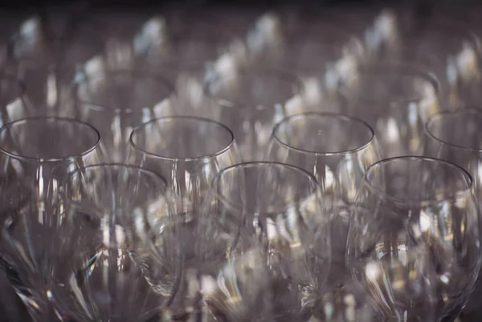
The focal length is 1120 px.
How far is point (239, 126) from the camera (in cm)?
85.2
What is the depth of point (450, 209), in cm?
64.9
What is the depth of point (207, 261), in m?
0.659
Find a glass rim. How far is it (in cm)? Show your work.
Position in the image: (422, 158)
Opposite edges: (364, 176), (472, 182)
Size in the image = √((472 - 364)² + (182 - 176)²) = 108 px
Actual size ≈ 6.6 cm
Depth = focal length × actual size / size in the image = 1120 × 6.6 / 108 = 68.4 cm
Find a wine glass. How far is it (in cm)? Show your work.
Position in the image: (415, 238)
Opposite edges: (409, 156), (422, 320)
Size in the image = √((422 - 409)² + (320 - 156)²) = 165 px
Actual size ≈ 9.6 cm
Depth = focal length × actual size / size in the image = 1120 × 9.6 / 165 = 65.2 cm
